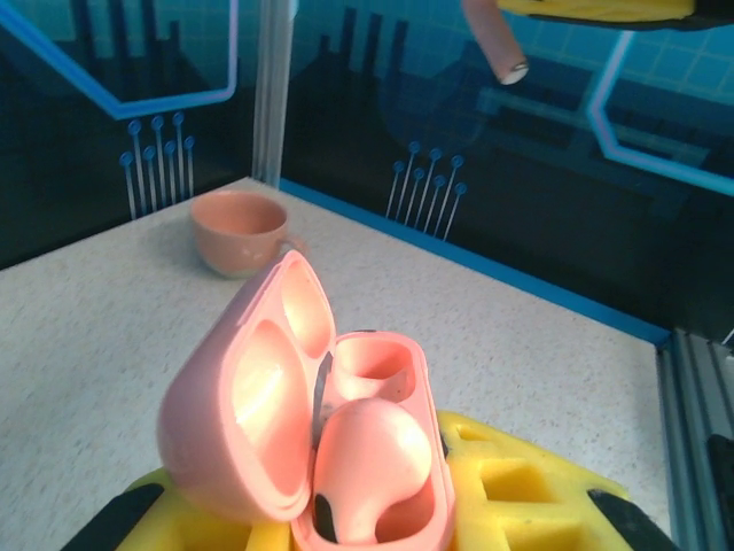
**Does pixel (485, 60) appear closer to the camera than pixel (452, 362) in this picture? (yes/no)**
no

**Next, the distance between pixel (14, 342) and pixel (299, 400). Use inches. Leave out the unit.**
18.8

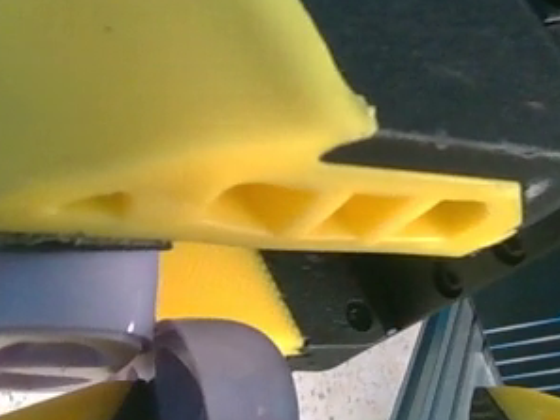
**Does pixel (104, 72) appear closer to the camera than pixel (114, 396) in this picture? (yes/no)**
yes

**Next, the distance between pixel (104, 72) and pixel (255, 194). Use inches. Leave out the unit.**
0.8

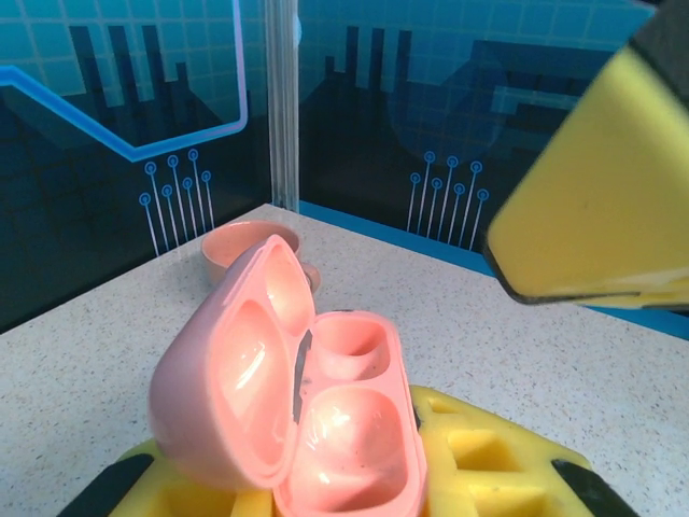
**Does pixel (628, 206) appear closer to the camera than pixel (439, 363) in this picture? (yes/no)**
yes

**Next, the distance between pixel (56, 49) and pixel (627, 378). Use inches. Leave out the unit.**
27.2

